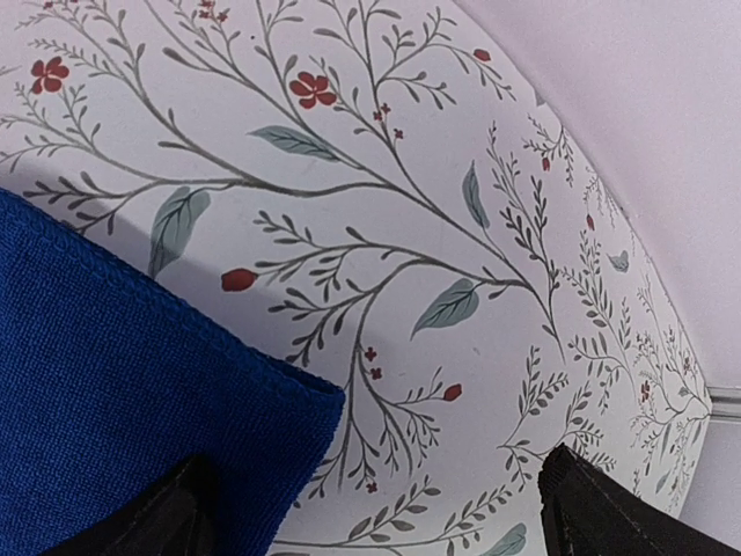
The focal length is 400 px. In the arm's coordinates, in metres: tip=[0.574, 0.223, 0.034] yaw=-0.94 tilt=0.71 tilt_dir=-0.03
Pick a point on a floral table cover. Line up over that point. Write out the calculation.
Floral table cover: at (338, 173)
Spot straight below the gripper: (338, 449)
Error right in the picture ≈ 0.001 m
Error up in the picture ≈ 0.088 m
Picture right, in the arm's axes = (cos(yaw), sin(yaw)) = (cos(-0.94), sin(-0.94)) = (0.590, -0.808)
Picture up, in the arm's axes = (-sin(yaw), cos(yaw)) = (0.808, 0.590)
Move = error right × picture right + error up × picture up = 0.001 × (0.590, -0.808) + 0.088 × (0.808, 0.590) = (0.072, 0.051) m
Goal = tip + move = (0.574, 0.223) + (0.072, 0.051) = (0.646, 0.274) m
Distance to move = √(0.072² + 0.051²) = 0.088 m
Lined up before the move (within 0.02 m)? 0.088 ≥ 0.02, so no
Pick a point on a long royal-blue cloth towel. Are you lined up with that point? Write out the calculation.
Long royal-blue cloth towel: at (122, 382)
Spot straight below the gripper: (338, 449)
Error right in the picture ≈ -0.062 m
Error up in the picture ≈ 0.025 m
Picture right, in the arm's axes = (cos(yaw), sin(yaw)) = (cos(-0.94), sin(-0.94)) = (0.590, -0.808)
Picture up, in the arm's axes = (-sin(yaw), cos(yaw)) = (0.808, 0.590)
Move = error right × picture right + error up × picture up = -0.062 × (0.590, -0.808) + 0.025 × (0.808, 0.590) = (-0.016, 0.065) m
Goal = tip + move = (0.574, 0.223) + (-0.016, 0.065) = (0.558, 0.288) m
Distance to move = √((-0.016)² + 0.065²) = 0.067 m
Lined up (within 0.02 m)? 0.067 ≥ 0.02, so no
